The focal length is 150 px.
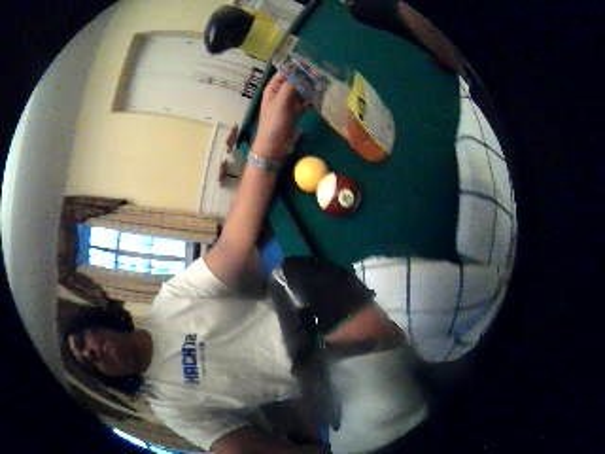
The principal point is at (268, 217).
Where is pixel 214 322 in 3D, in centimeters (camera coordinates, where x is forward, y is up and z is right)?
(29.2, -25.6, -12.9)

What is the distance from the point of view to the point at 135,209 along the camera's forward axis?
173.0 cm

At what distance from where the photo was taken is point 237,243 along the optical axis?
32.8 cm

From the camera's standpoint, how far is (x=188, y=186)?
2190mm

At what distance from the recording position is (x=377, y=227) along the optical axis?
156mm

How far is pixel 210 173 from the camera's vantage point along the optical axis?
2283 millimetres

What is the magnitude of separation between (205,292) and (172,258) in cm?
258.5

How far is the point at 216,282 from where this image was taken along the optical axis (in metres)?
0.355

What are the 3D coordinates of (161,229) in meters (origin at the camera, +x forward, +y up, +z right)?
(1.856, -0.188, -1.571)

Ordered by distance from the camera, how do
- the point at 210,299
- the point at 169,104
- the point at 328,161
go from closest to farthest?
the point at 328,161, the point at 210,299, the point at 169,104

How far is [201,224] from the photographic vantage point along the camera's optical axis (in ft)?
7.170

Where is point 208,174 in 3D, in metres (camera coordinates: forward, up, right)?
(2.276, 0.703, -0.980)

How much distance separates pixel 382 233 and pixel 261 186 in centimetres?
20.6

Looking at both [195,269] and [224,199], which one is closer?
[195,269]

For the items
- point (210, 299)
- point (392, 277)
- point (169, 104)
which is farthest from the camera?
point (169, 104)

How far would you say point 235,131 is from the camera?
6.405ft

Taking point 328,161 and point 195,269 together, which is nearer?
point 328,161

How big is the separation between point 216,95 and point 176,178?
5.008 feet

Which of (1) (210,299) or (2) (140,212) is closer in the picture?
(1) (210,299)

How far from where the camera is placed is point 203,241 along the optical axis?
7.093 ft

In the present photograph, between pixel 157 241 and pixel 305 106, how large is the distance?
2925 mm

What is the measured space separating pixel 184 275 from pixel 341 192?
447 mm

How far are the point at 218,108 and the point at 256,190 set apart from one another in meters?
2.554
